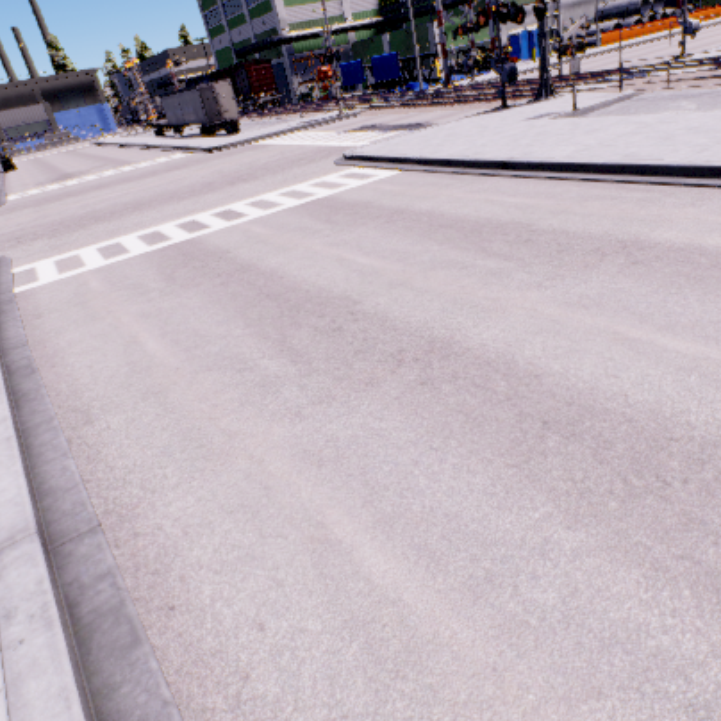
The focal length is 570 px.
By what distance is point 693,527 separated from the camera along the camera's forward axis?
12.0ft

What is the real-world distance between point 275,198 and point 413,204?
5.49m

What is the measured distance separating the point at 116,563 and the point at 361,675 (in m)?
2.21

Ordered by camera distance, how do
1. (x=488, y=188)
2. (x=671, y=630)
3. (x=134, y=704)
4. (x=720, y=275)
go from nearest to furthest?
1. (x=671, y=630)
2. (x=134, y=704)
3. (x=720, y=275)
4. (x=488, y=188)

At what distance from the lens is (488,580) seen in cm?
364

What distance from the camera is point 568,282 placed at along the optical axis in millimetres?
7395

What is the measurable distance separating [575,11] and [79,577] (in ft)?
239

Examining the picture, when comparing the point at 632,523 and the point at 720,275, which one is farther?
the point at 720,275

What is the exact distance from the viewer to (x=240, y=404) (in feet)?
20.8

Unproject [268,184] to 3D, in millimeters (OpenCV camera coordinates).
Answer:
(-3069, -5964, 19330)

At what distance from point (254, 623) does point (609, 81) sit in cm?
2759

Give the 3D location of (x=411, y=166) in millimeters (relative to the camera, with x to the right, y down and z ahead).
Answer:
(1531, -5731, 16683)

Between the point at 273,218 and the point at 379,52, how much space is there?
55820 mm

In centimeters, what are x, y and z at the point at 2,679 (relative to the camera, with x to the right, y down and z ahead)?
(-208, 186, 348)

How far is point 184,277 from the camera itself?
1124 centimetres

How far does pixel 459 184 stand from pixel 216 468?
10.6m

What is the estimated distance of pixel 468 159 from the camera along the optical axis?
14.8 meters

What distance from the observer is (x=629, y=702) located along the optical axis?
2836mm

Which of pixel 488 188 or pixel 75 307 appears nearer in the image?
pixel 75 307

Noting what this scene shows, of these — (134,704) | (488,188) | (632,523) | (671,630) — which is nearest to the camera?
(671,630)

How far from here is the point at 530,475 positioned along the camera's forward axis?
14.4ft

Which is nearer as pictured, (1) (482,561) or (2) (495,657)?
(2) (495,657)

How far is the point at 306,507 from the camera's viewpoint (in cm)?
462
